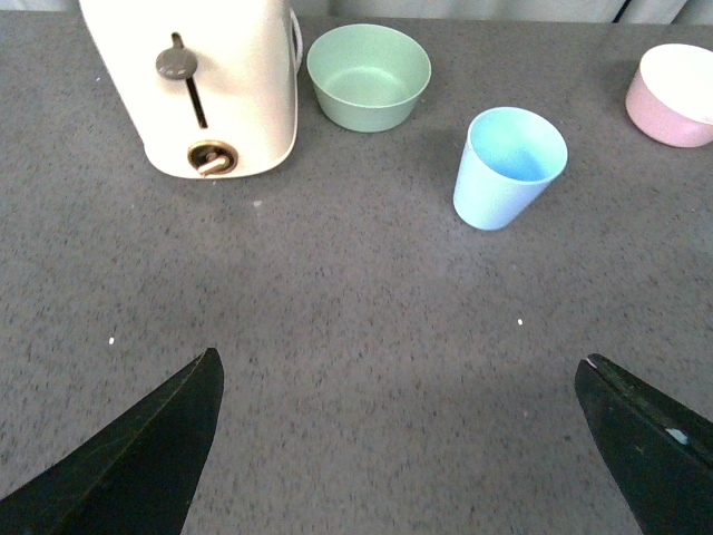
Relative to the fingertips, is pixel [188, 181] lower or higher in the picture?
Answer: higher
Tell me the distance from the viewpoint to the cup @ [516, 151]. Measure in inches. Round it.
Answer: 15
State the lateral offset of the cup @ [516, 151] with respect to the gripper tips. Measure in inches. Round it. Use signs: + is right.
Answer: +5
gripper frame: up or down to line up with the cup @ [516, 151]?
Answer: down
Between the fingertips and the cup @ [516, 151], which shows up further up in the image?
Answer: the cup @ [516, 151]
